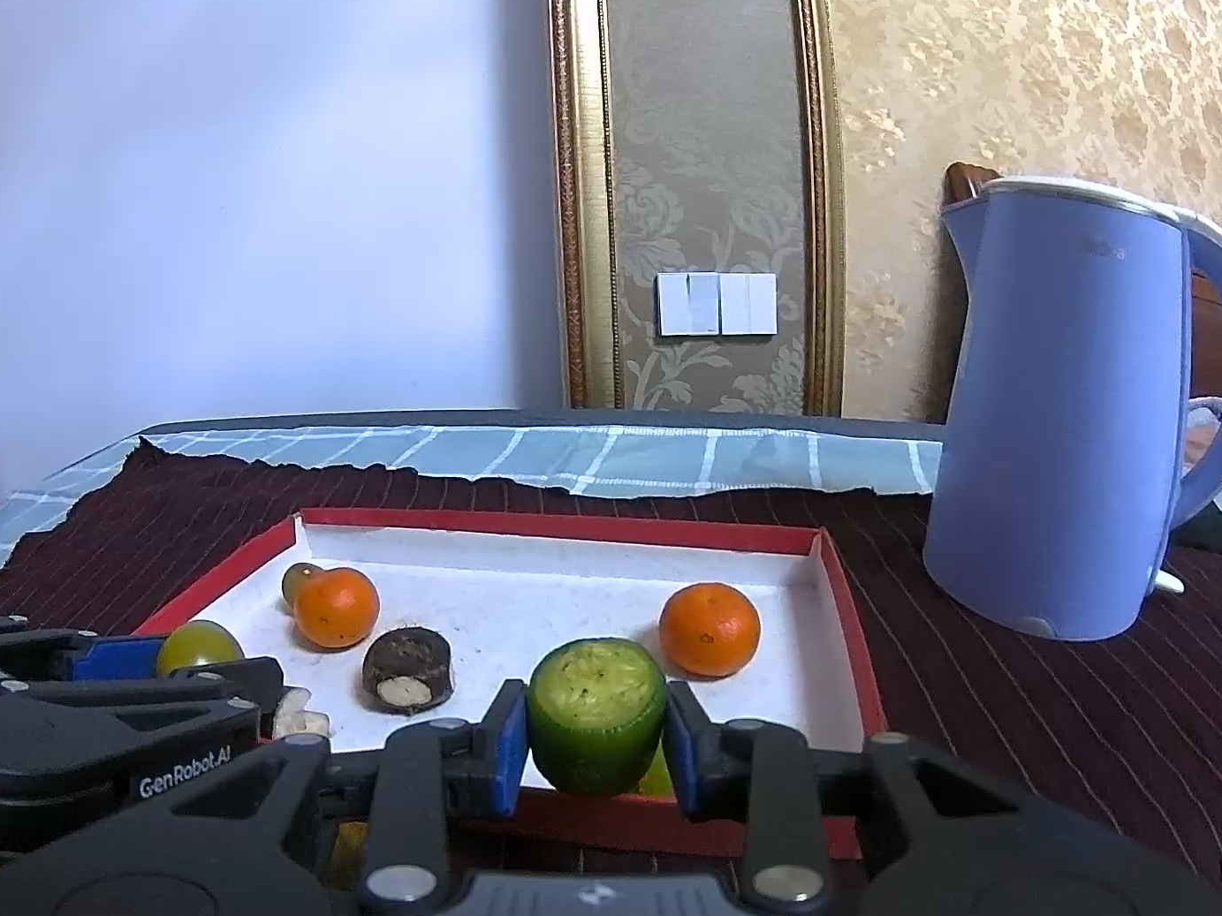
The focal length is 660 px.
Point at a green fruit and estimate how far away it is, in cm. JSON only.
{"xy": [598, 692], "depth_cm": 12.9}
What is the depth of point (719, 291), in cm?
87.2
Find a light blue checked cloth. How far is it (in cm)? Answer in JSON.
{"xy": [613, 461], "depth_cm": 55.2}
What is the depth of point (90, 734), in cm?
9.3
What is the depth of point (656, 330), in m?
0.90
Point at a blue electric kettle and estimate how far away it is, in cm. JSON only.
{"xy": [1059, 489], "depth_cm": 26.6}
